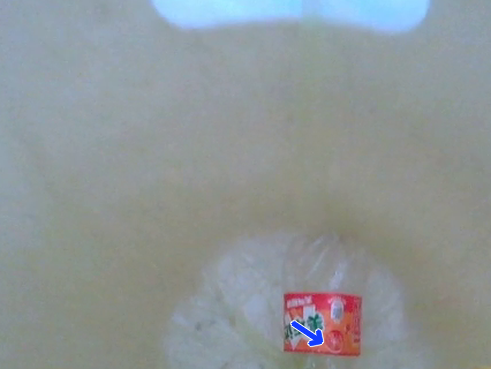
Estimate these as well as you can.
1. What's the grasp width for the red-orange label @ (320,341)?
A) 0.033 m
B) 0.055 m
B
